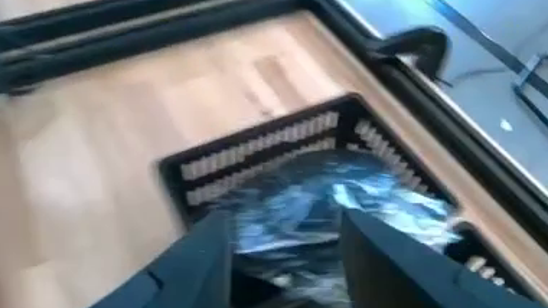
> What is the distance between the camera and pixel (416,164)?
30.4 cm
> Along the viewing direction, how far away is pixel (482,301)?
6.6 cm
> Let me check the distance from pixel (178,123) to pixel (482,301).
33.2 cm
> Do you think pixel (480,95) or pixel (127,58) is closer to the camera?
pixel (127,58)
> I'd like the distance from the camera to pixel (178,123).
37.7 cm
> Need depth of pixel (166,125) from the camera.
37.4 cm
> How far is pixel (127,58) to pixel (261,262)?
25.9 cm
